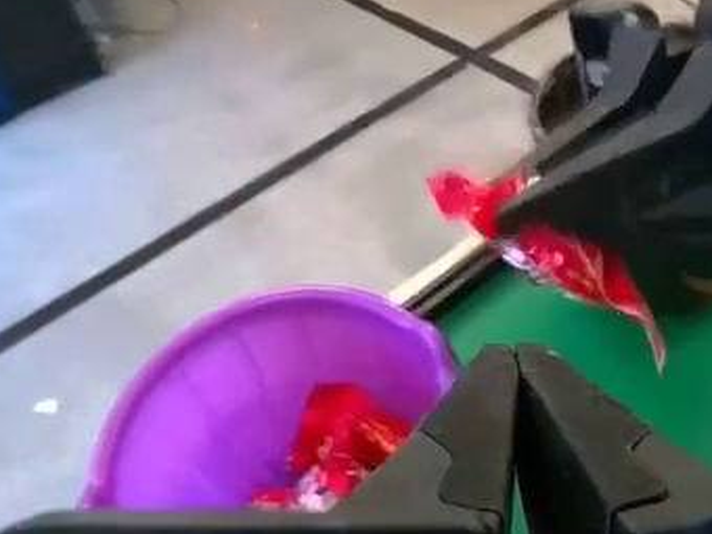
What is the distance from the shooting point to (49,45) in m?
2.532

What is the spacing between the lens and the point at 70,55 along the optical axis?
258.5 centimetres

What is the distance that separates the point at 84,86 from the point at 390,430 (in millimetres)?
2605

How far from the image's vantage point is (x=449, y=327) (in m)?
0.486

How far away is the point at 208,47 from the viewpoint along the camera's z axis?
105.90 inches

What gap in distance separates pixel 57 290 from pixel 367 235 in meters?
0.838

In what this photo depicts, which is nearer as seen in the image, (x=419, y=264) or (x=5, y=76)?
(x=419, y=264)

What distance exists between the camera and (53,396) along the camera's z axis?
1.683 metres

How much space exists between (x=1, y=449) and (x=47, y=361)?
0.747ft

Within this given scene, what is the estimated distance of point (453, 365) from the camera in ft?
0.997

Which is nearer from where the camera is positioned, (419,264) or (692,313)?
(692,313)

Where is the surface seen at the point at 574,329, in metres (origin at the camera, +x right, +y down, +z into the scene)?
(0.154, 0.044, 0.461)

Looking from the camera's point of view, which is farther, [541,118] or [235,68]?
[235,68]

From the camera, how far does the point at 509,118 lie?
201.3cm

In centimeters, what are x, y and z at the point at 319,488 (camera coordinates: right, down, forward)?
(-1.8, 11.6, 36.2)

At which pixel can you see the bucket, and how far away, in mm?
[235,390], 379 mm

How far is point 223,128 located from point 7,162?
731 millimetres

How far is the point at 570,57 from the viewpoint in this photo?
0.452m
